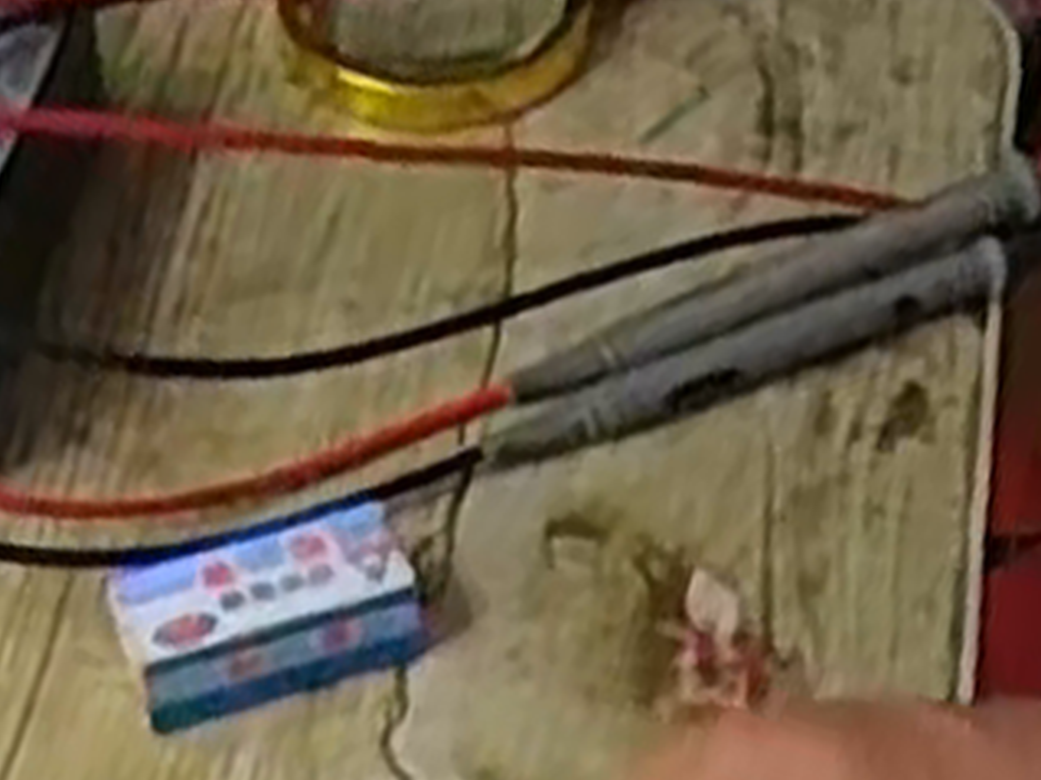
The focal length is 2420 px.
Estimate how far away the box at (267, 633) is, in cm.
41.7
